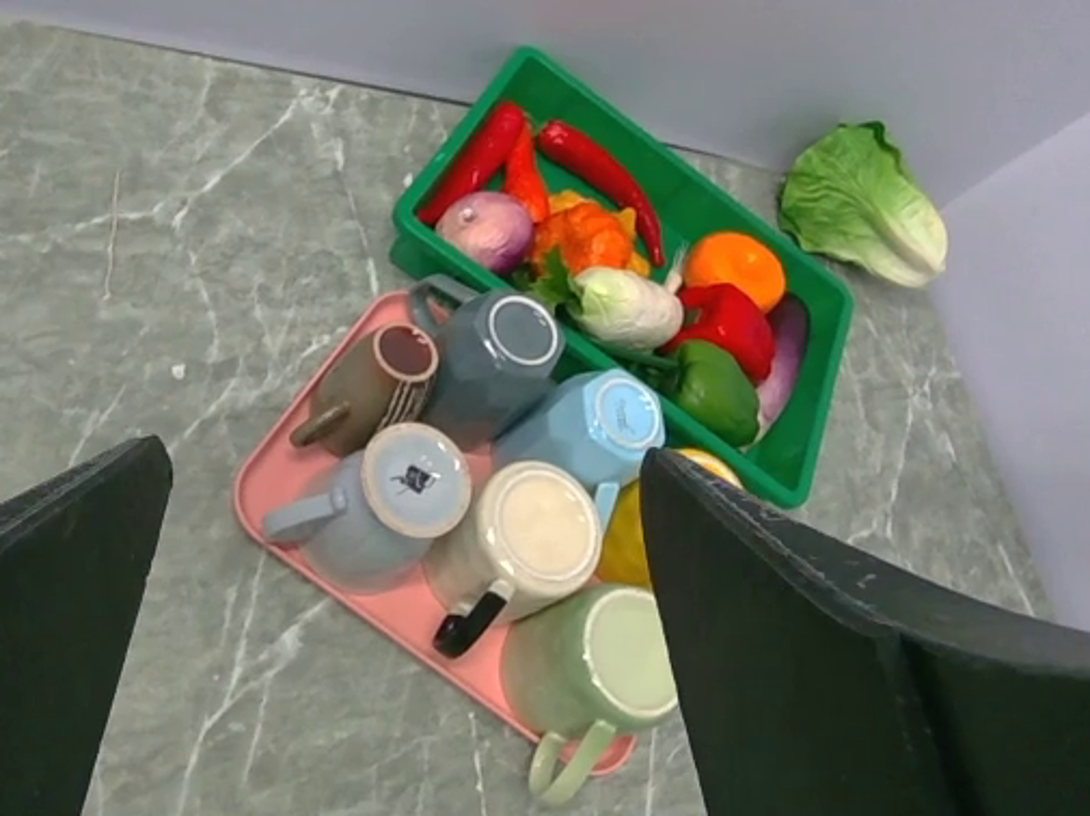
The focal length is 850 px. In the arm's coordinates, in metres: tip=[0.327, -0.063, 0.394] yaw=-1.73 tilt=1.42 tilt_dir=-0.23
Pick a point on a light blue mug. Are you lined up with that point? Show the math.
Light blue mug: pixel (596, 426)
Where the gripper would land, going straight down: (149, 715)
Offset right in the image ≈ 0.220 m
Offset up in the image ≈ 0.164 m
Image right, in the arm's axes = (cos(yaw), sin(yaw)) = (cos(-1.73), sin(-1.73)) = (-0.159, -0.987)
Image up, in the arm's axes = (-sin(yaw), cos(yaw)) = (0.987, -0.159)
Move = offset right × image right + offset up × image up = 0.220 × (-0.159, -0.987) + 0.164 × (0.987, -0.159) = (0.127, -0.243) m
Target = tip + move = (0.327, -0.063) + (0.127, -0.243) = (0.454, -0.306) m
Length of the move = √(0.127² + (-0.243)²) = 0.274 m
Lined up (within 0.02 m)? 0.274 ≥ 0.02, so no
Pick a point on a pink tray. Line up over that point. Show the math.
Pink tray: pixel (404, 614)
Where the gripper would land, going straight down: (149, 715)
Offset right in the image ≈ 0.143 m
Offset up in the image ≈ 0.069 m
Image right, in the arm's axes = (cos(yaw), sin(yaw)) = (cos(-1.73), sin(-1.73)) = (-0.159, -0.987)
Image up, in the arm's axes = (-sin(yaw), cos(yaw)) = (0.987, -0.159)
Move = offset right × image right + offset up × image up = 0.143 × (-0.159, -0.987) + 0.069 × (0.987, -0.159) = (0.045, -0.152) m
Target = tip + move = (0.327, -0.063) + (0.045, -0.152) = (0.372, -0.215) m
Length of the move = √(0.045² + (-0.152)²) = 0.159 m
Lined up before the move (within 0.02 m)? 0.159 ≥ 0.02, so no
